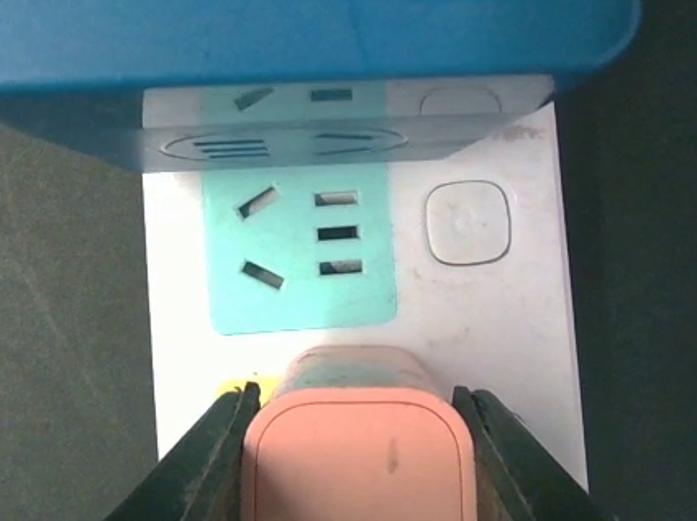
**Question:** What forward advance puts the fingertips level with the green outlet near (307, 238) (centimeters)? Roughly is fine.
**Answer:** About 3cm

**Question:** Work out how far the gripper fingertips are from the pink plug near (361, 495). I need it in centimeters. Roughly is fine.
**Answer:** About 2cm

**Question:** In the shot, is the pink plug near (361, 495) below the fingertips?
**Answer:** Yes

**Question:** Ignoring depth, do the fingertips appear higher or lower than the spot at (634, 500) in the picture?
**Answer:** Higher

